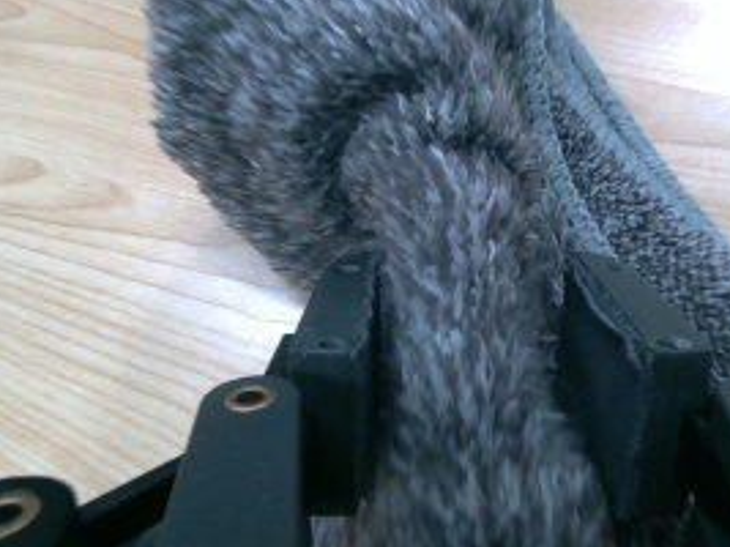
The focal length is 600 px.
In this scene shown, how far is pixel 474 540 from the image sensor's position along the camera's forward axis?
7.0cm

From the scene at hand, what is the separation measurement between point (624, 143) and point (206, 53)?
0.084 m

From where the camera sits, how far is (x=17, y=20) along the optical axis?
0.813 feet

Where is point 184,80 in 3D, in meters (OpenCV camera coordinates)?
(-0.030, -0.032, 0.102)

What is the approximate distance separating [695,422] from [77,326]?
5.94 inches

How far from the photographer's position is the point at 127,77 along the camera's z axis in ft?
0.689

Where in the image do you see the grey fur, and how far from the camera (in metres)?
[449,211], 0.082 metres

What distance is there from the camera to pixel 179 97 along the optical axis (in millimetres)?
105

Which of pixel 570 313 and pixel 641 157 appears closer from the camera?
pixel 570 313

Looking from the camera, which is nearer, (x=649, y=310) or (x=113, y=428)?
(x=649, y=310)

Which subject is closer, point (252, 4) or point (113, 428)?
point (252, 4)

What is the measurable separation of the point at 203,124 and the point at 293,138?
0.79 inches

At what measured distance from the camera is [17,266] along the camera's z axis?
0.183m

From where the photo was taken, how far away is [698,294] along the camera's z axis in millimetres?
93

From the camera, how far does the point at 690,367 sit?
0.216 ft

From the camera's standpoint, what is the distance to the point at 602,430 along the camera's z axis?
0.076 meters

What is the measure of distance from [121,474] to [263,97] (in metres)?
0.096

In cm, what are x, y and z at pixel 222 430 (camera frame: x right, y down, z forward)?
(-1.5, 1.7, 6.5)
